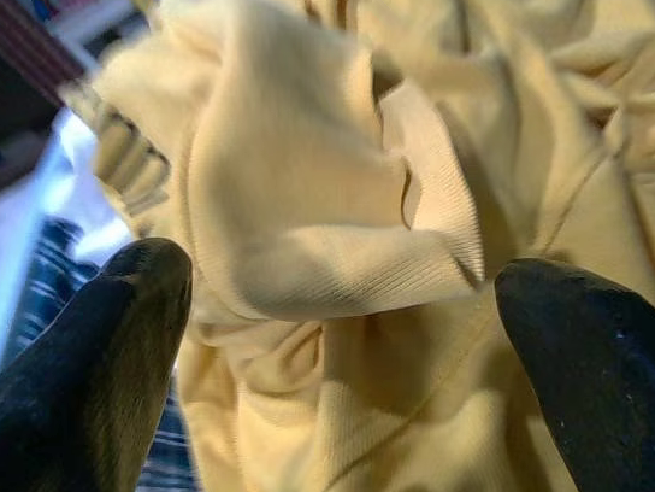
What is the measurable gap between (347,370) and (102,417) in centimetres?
7.2

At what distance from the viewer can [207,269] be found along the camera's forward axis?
0.385 ft

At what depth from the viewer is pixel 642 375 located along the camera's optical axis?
6.2 cm

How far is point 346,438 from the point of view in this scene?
119 mm

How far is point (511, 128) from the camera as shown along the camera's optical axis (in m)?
0.15

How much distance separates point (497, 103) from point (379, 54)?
0.138ft

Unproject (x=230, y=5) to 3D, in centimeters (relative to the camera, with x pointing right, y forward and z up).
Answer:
(-3.0, 14.9, 7.5)

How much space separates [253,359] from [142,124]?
0.09 metres

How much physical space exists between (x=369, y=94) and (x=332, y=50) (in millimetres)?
20

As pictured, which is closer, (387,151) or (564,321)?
(564,321)

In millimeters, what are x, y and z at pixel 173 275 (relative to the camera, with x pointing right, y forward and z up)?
(-28, 90, -6)

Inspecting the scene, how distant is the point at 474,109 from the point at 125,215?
0.396ft

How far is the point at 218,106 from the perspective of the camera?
127 mm

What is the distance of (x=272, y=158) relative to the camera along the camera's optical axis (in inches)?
4.86

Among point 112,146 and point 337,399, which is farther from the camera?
point 112,146

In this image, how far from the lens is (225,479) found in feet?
0.53

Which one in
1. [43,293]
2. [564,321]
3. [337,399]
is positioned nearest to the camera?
[564,321]

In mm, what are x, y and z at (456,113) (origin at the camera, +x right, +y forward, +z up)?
(40, 152, 41)

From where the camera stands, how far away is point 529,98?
165mm

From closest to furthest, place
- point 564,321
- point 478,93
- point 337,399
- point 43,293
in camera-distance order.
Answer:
point 564,321 < point 337,399 < point 478,93 < point 43,293

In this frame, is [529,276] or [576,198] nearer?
[529,276]

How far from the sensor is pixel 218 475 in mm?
164

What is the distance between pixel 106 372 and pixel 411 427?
0.08m
